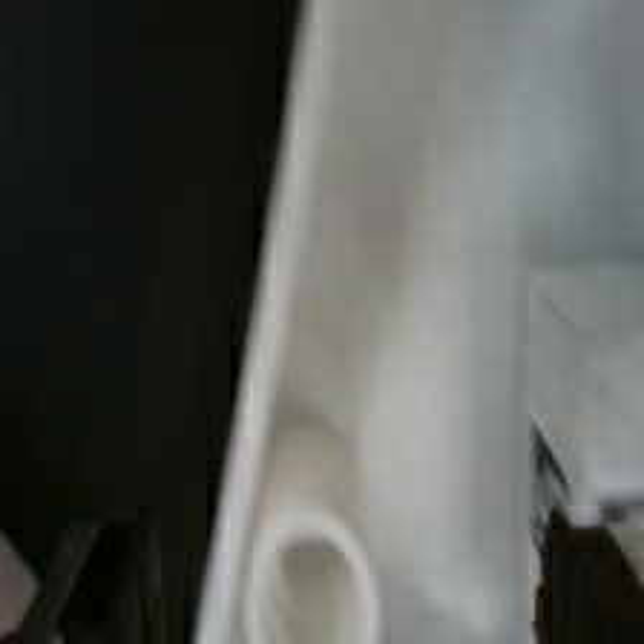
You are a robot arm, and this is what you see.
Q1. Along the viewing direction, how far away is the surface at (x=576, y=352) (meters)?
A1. 0.112

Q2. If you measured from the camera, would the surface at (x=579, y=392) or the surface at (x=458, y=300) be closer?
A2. surface at (x=579, y=392)

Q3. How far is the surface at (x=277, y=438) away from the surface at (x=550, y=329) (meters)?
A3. 0.078

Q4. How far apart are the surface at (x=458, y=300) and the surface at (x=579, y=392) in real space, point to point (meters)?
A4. 0.033

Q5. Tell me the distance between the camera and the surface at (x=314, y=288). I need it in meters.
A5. 0.130

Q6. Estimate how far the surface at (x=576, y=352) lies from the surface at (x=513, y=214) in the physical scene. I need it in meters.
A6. 0.026

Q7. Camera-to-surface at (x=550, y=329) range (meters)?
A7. 0.122

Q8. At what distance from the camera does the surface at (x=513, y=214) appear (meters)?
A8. 0.125

